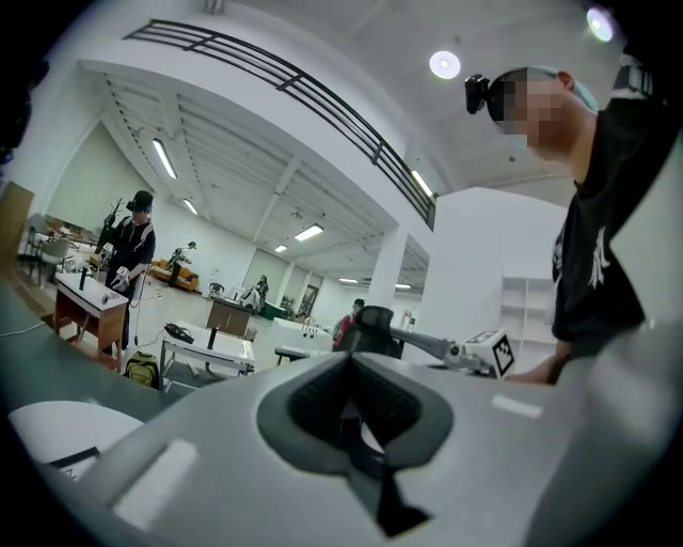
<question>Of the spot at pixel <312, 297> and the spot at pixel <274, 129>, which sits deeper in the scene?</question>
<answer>the spot at pixel <312, 297></answer>
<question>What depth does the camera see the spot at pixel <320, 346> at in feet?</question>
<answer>approximately 13.5ft</answer>
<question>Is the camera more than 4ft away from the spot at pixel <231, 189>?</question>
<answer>yep</answer>
